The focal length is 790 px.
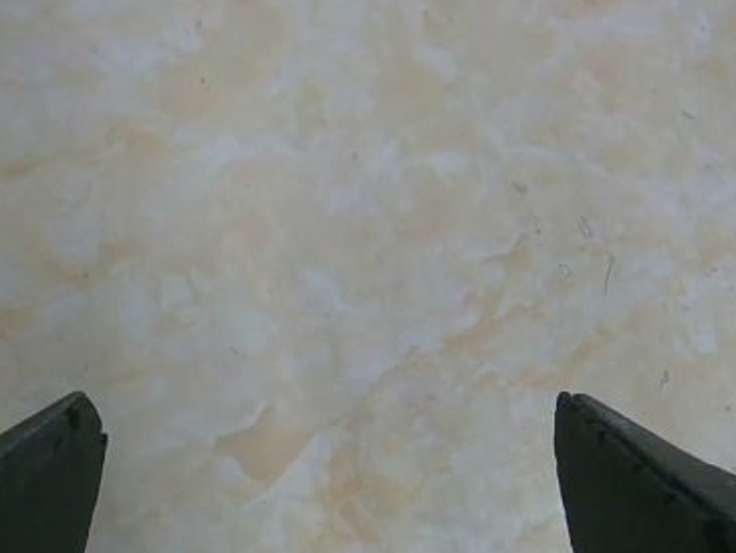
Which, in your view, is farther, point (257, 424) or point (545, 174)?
point (545, 174)

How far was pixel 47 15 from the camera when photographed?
38.0cm

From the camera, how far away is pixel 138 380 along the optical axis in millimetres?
334

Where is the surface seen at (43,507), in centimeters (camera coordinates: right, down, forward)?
(-4.9, 3.5, 11.5)

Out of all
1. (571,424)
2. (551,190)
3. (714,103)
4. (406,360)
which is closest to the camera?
(571,424)

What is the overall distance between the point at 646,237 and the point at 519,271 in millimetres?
70

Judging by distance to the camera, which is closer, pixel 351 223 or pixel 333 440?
pixel 333 440

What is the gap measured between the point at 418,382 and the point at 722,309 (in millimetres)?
158

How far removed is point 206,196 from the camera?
365 millimetres

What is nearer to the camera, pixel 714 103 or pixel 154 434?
pixel 154 434

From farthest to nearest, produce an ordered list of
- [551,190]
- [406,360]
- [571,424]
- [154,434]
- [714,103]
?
[714,103] > [551,190] > [406,360] > [154,434] > [571,424]

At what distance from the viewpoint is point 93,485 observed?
0.465ft

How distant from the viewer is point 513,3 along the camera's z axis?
0.427m

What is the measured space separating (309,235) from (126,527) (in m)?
0.152

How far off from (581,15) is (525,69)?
0.049 metres

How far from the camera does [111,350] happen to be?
13.21 inches

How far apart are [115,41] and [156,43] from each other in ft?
0.063

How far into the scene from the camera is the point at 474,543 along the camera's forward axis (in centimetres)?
33.7

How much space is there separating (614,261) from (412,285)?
0.102 meters

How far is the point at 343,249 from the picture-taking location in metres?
0.368

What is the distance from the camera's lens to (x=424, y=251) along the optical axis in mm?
375

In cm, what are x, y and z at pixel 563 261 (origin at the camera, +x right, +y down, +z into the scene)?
(9.4, -0.7, 38.6)

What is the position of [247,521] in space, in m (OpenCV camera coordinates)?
(-0.051, 0.103, 0.324)
